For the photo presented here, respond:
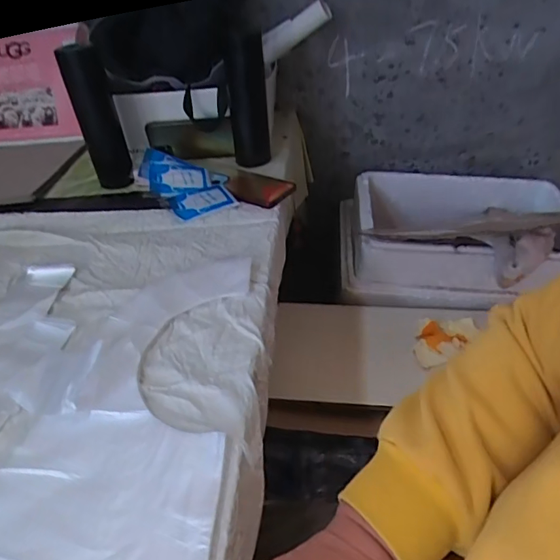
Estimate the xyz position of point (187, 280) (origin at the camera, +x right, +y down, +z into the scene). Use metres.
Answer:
(-0.112, 0.001, 0.592)

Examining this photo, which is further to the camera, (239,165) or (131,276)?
(239,165)

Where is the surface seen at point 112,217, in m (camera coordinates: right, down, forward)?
(-0.246, -0.092, 0.721)

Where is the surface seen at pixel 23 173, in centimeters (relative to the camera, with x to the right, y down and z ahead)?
(-61.9, -25.7, 118.5)

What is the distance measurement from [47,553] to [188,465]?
0.12m

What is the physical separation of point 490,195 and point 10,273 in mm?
903

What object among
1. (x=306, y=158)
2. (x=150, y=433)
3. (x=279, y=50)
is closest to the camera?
(x=150, y=433)

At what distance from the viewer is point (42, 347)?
1.754 feet

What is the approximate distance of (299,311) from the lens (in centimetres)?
88.3

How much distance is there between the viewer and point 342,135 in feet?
3.32

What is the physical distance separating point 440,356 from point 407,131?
1.589 feet

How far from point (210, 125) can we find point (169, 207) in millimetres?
183

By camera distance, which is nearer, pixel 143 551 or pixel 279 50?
pixel 143 551

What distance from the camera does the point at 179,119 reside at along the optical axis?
805mm

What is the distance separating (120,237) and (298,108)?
478mm

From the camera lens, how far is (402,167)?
1082 millimetres

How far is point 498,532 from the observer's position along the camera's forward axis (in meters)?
0.21

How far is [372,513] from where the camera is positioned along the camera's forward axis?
311 mm

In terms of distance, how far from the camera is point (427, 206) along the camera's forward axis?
104.9cm

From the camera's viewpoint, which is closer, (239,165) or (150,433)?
(150,433)

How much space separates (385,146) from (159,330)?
2.253ft

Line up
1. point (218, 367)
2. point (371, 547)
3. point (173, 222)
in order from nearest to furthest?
point (371, 547) → point (218, 367) → point (173, 222)

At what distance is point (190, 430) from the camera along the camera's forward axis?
44.3 centimetres
